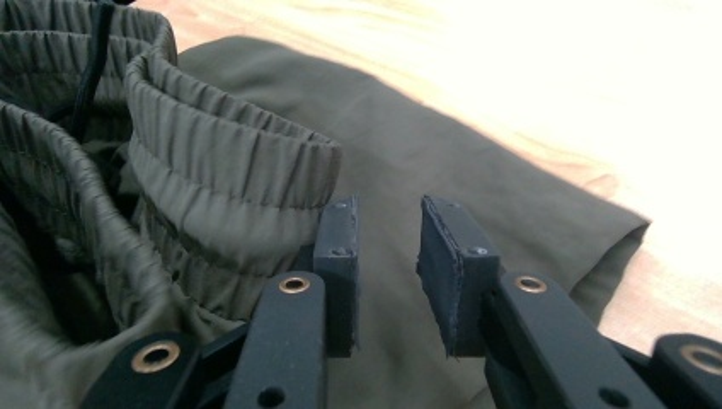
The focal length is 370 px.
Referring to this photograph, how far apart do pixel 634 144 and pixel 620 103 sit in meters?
0.03

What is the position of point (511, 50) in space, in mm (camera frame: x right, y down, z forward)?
(96, -98, 234)

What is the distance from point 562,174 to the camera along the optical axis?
17.4cm

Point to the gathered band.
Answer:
[230, 171]

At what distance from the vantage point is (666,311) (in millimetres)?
132

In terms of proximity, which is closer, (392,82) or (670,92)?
(670,92)

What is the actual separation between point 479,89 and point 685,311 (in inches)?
5.74

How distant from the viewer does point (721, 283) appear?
13.3 centimetres

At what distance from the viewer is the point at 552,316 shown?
0.205 feet

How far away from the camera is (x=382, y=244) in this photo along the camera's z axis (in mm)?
167

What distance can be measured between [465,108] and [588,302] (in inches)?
4.81

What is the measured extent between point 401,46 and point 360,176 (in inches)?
4.85

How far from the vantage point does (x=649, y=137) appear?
0.575ft

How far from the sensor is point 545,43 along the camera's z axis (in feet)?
0.76

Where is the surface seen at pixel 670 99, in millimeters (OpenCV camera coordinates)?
(156, -53, 185)

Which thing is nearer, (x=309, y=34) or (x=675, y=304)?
(x=675, y=304)

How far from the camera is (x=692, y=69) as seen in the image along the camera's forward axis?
0.19 m

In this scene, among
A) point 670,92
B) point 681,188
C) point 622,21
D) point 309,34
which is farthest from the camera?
point 309,34
